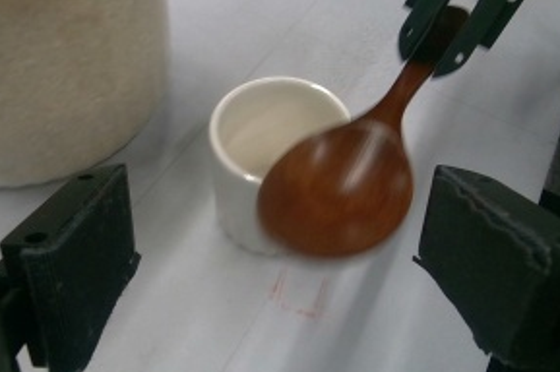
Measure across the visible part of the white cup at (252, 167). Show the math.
True size ≈ 8.1 cm
Endpoints: (223, 225), (299, 79)
Size in pixels = √((299 - 223)² + (225 - 79)²) = 165 px
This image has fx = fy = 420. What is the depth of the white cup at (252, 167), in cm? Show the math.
Depth = focal length × true size / size in pixels = 420 × 8.1 / 165 = 20.6 cm
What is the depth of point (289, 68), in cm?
29.8
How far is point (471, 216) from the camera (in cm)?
9.0
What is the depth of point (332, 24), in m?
0.322
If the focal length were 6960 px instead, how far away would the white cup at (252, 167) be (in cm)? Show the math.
Depth = focal length × true size / size in pixels = 6960 × 8.1 / 165 = 341.7 cm
